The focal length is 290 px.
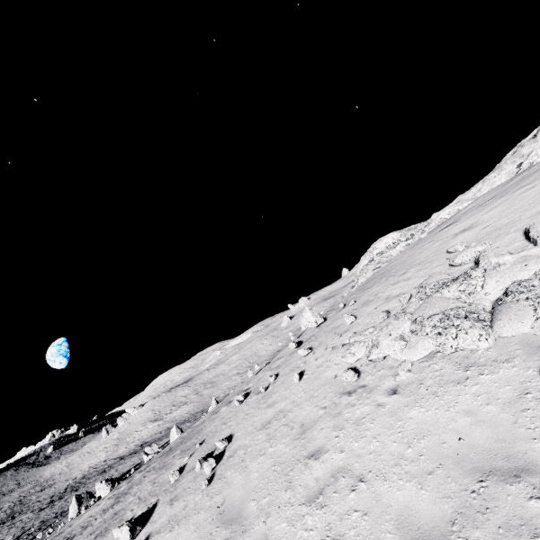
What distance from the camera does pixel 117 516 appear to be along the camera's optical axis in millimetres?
11654

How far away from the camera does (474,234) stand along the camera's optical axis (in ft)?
39.3

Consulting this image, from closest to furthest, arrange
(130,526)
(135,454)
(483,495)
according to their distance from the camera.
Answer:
(483,495) < (130,526) < (135,454)

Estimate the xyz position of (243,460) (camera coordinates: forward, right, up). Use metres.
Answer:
(8.79, -0.79, -5.73)

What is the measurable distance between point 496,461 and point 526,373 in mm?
1859

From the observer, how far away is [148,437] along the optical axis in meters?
55.2

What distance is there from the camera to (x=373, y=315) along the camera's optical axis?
11709mm

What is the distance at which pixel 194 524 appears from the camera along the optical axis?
757 cm

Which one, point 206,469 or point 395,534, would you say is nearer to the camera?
point 395,534

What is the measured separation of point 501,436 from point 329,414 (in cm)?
407

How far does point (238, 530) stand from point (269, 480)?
116 cm

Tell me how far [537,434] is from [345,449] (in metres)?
3.46

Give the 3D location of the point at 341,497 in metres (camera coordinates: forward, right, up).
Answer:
(5.44, 1.33, -4.23)

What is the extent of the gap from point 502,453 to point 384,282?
10.5 m

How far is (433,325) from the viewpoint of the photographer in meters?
7.59

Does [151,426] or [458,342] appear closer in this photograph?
[458,342]

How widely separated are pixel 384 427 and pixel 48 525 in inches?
1694

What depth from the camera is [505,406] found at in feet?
16.3

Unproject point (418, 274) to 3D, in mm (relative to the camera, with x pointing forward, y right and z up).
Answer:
(12200, 6332, -222)

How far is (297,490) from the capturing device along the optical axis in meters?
6.23

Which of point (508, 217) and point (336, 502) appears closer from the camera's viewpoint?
point (336, 502)

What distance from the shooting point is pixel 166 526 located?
329 inches

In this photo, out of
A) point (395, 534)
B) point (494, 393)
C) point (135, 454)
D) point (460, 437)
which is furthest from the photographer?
point (135, 454)
